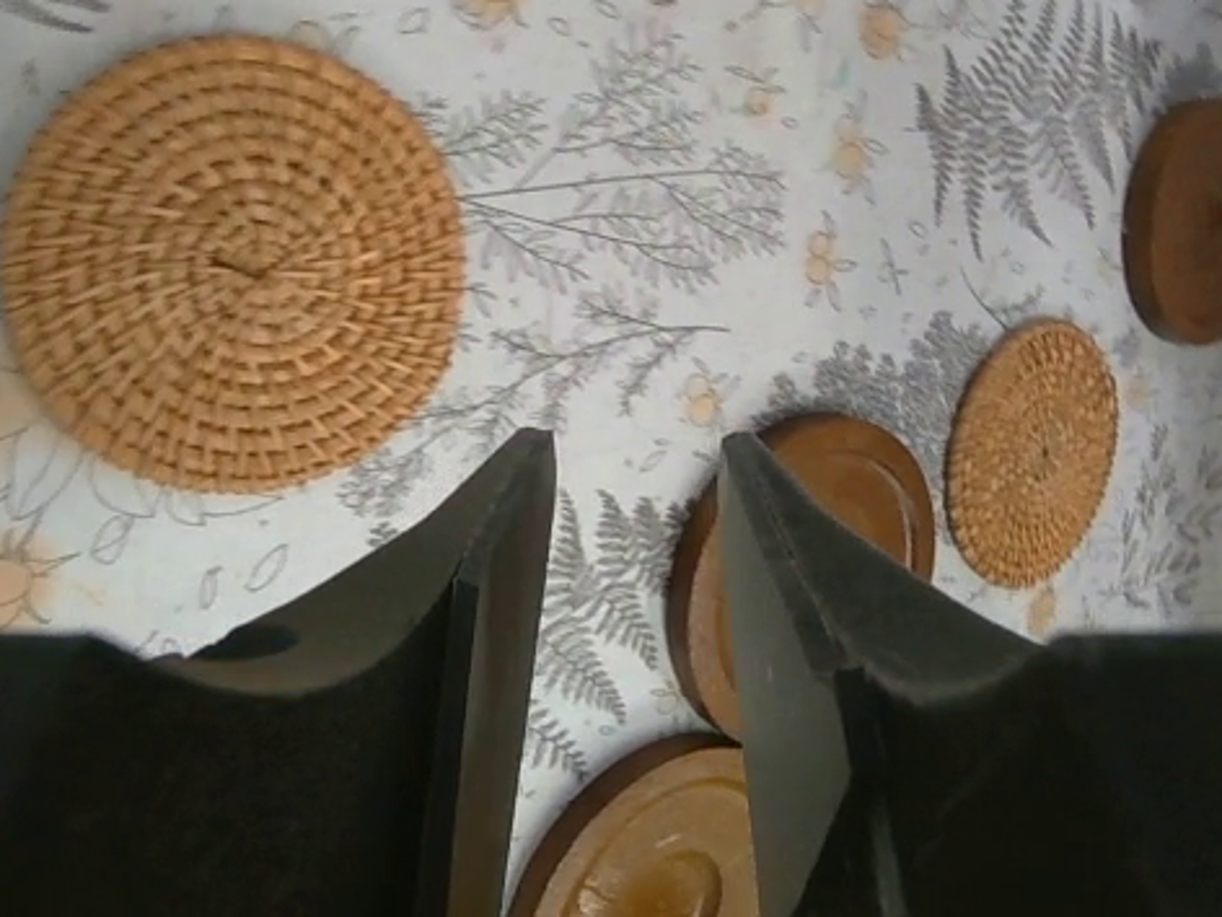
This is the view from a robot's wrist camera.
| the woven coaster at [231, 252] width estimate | 94mm. |
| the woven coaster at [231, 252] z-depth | 214mm. |
